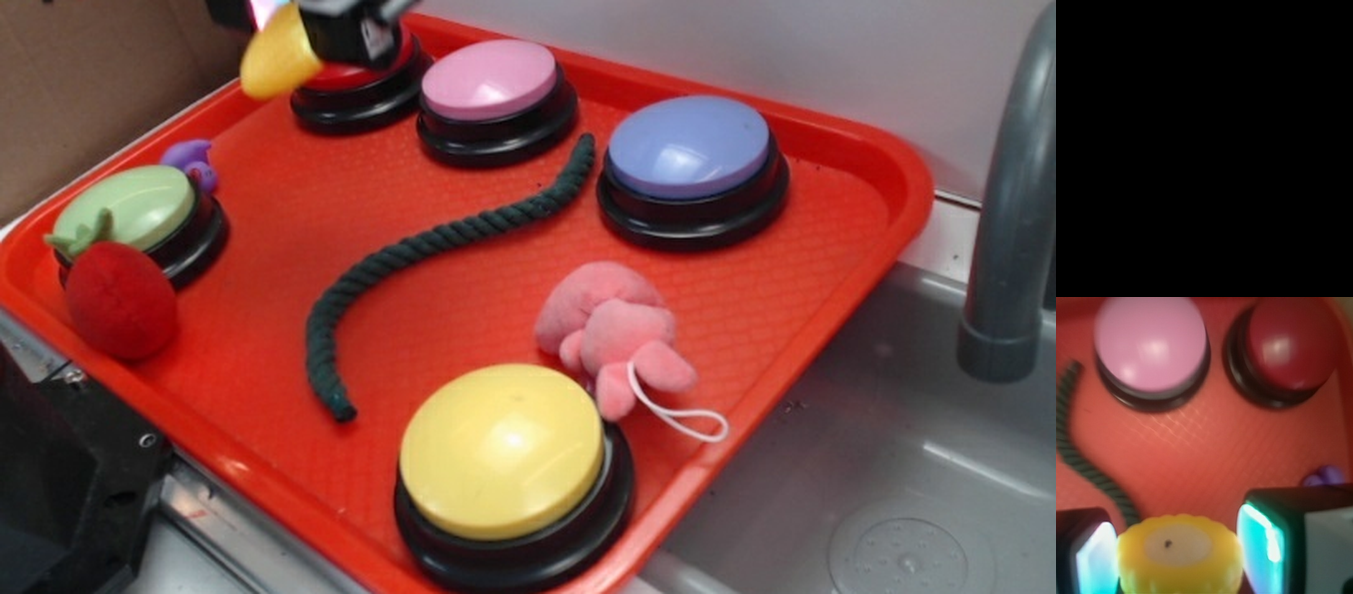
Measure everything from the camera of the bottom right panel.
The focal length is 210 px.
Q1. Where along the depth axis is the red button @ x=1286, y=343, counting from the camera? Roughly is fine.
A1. 13 cm.

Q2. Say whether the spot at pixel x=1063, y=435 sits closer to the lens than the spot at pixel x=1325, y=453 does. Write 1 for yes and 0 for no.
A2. 1

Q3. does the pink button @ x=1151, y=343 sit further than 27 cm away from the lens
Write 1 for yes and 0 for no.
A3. 0

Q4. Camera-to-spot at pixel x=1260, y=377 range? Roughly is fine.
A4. 14 cm.

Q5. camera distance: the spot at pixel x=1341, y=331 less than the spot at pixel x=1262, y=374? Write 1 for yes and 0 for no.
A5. 0

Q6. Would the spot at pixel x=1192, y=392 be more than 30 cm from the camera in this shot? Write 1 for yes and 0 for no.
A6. 0

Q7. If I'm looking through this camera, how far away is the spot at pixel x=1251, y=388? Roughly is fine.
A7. 15 cm.

